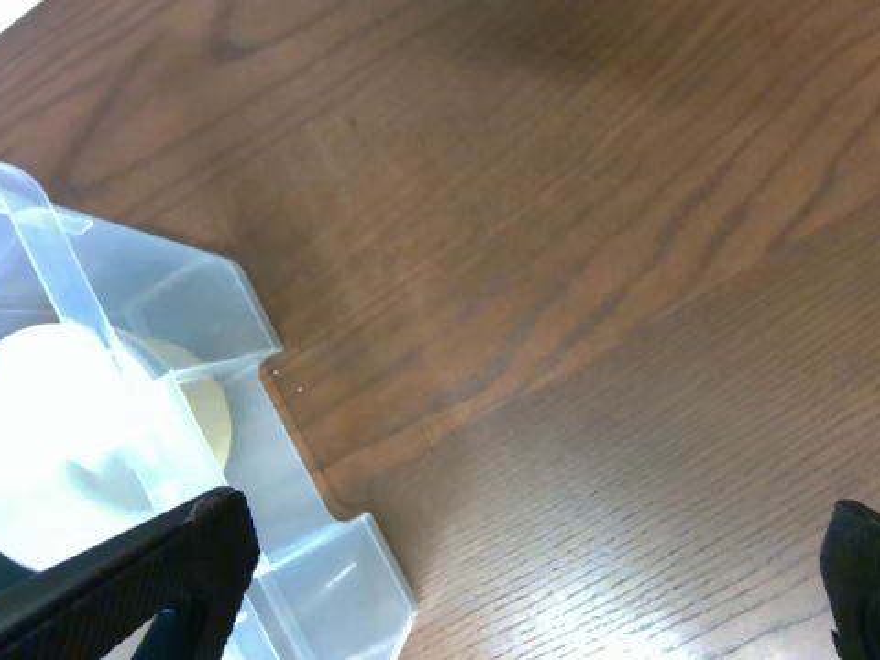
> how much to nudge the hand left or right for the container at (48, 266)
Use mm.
left: 171
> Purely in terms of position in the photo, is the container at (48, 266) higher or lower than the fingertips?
higher
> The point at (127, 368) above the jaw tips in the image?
yes
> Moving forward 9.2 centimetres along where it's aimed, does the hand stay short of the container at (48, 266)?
yes
